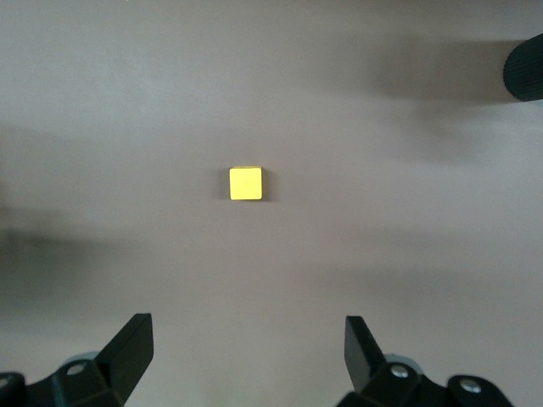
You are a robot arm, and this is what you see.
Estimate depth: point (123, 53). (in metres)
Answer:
0.535m
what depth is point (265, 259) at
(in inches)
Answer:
23.3in
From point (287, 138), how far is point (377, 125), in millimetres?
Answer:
153mm
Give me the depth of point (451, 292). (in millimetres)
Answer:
596mm
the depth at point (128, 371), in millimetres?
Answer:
127mm
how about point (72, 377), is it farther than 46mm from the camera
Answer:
Yes
